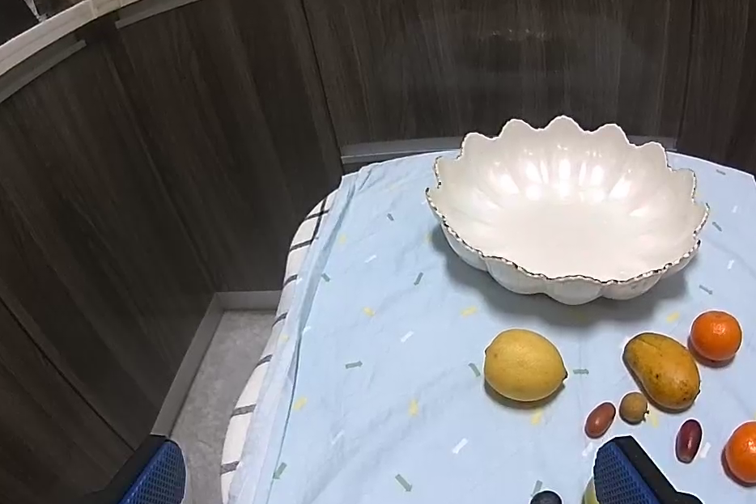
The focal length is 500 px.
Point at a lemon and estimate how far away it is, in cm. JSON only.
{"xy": [523, 363], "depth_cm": 34.8}
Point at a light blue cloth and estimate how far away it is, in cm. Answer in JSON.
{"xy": [384, 484], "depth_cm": 34.1}
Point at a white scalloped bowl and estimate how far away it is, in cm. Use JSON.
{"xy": [572, 213], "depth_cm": 52.4}
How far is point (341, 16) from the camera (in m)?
0.658
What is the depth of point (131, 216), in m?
0.835
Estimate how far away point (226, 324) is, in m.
1.194
